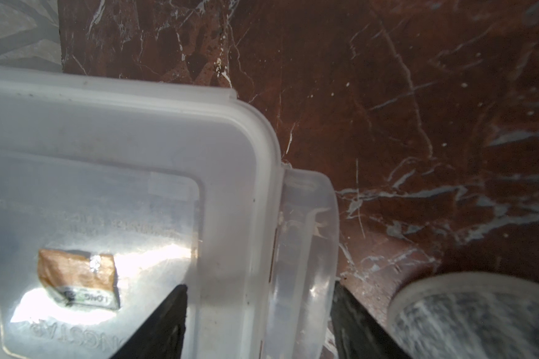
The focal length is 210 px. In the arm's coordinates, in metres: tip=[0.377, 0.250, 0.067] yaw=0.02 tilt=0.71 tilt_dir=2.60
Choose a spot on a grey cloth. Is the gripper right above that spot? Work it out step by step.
Grey cloth: pixel (463, 316)
Spot straight below the gripper: (311, 245)
Error right in the picture ≈ 0.075 m
Error up in the picture ≈ -0.003 m
Picture right, in the arm's axes = (cos(yaw), sin(yaw)) = (cos(0.02), sin(0.02)) = (1.000, 0.020)
Picture up, in the arm's axes = (-sin(yaw), cos(yaw)) = (-0.020, 1.000)
Move = error right × picture right + error up × picture up = 0.075 × (1.000, 0.020) + (-0.003) × (-0.020, 1.000) = (0.075, -0.002) m
Target = tip + move = (0.377, 0.250) + (0.075, -0.002) = (0.452, 0.248) m
Length of the move = √(0.075² + (-0.002)²) = 0.075 m
Lined up (within 0.02 m)? 0.075 ≥ 0.02, so no
